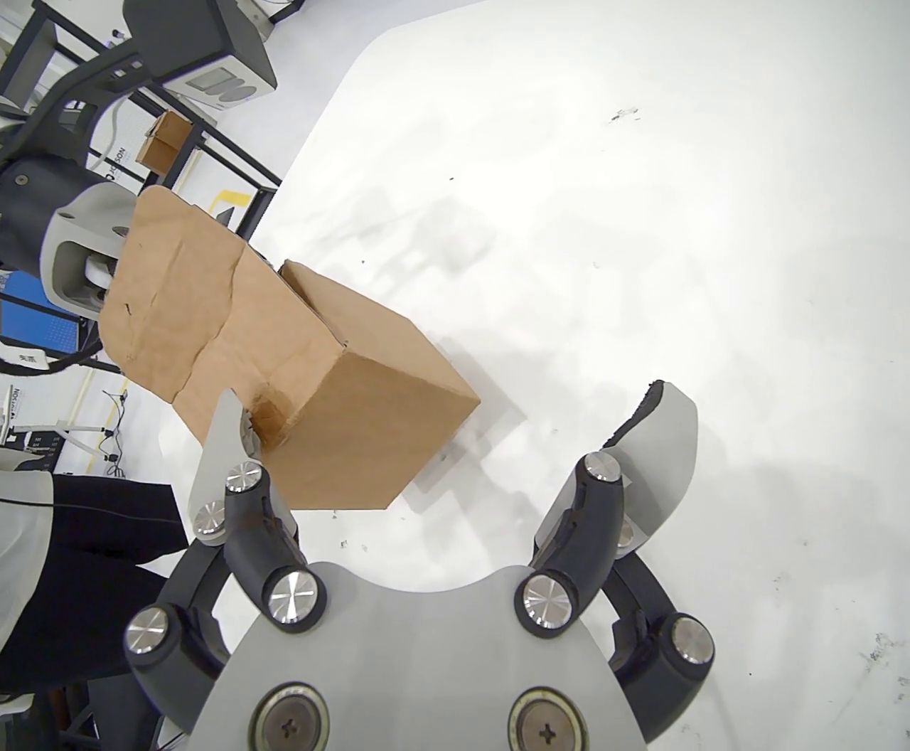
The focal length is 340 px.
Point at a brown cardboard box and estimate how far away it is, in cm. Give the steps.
Position in the image: (166, 136)
Edge pixels: (149, 168), (177, 115)
Size in the image = √((177 − 149)² + (168 − 115)²) = 60 px
Physical size ≈ 16.7 cm
Distance = focal length × physical size / size in the image = 340 × 16.7 / 60 = 94.6 cm
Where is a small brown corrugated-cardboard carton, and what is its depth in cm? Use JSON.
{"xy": [349, 397], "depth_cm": 12.2}
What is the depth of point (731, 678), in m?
0.104
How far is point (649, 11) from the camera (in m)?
0.194
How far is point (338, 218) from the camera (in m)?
0.332
